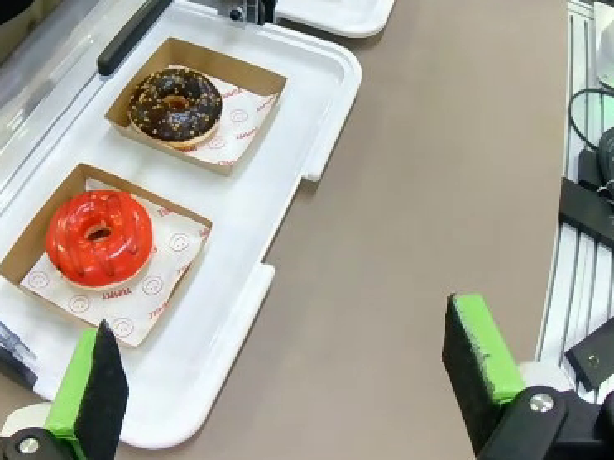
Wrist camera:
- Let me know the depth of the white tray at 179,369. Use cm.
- 45.2 cm
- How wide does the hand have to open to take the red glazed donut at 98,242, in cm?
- 8.9 cm
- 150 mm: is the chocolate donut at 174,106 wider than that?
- No
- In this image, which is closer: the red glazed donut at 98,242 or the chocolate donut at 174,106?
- The red glazed donut
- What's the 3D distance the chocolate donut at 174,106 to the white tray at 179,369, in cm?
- 25.6 cm
